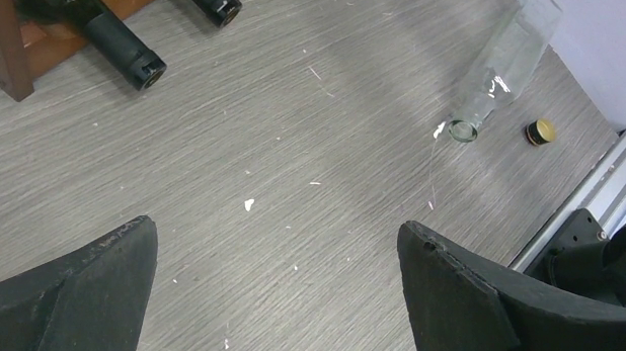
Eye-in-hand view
left or right from the gripper to the wooden rack at (19,52): left
the bottle at (490,86) side-to-side offset relative to the gripper (centimeters; use signs: + is right): 22
forward reach from fingertips to the bottle at (490,86) (centimeters): 28
